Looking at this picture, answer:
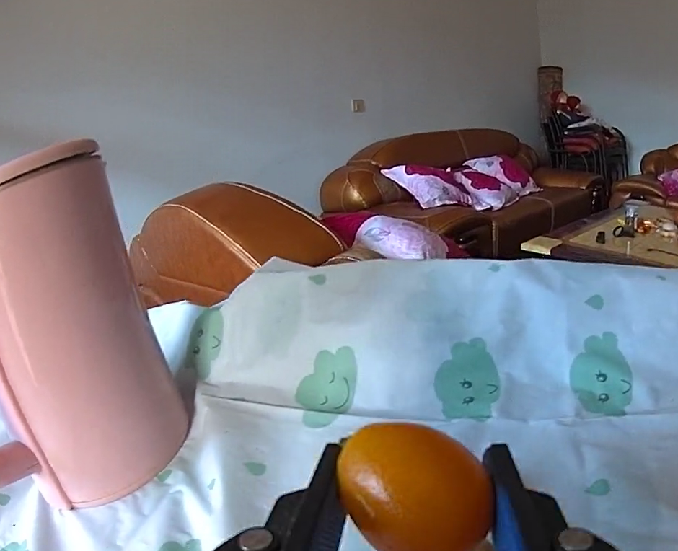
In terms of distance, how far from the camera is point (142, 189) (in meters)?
2.081

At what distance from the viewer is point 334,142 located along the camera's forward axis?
8.949ft

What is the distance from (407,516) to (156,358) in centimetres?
25.0

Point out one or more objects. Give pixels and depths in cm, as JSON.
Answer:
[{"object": "tall pink plastic kettle", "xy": [40, 329], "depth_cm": 20.7}, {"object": "smooth orange citrus fruit", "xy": [416, 495], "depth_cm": 8.4}]

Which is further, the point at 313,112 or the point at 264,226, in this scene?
the point at 313,112

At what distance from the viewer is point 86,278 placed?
0.229 metres

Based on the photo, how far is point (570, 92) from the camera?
3.822 metres

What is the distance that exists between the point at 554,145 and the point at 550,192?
3.838ft

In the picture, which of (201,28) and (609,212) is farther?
(201,28)

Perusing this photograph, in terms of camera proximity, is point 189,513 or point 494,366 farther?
point 494,366

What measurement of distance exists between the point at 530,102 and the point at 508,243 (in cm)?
244.2

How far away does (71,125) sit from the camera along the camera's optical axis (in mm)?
1788

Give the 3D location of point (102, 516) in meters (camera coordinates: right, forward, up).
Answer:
(-0.158, 0.220, -0.140)

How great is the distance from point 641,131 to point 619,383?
171.42 inches

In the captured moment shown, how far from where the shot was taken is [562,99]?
362.3cm

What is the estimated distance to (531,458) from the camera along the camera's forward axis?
210 millimetres

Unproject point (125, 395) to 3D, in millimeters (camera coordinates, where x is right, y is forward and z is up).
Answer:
(-137, 249, -69)

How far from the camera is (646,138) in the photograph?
3.333 metres
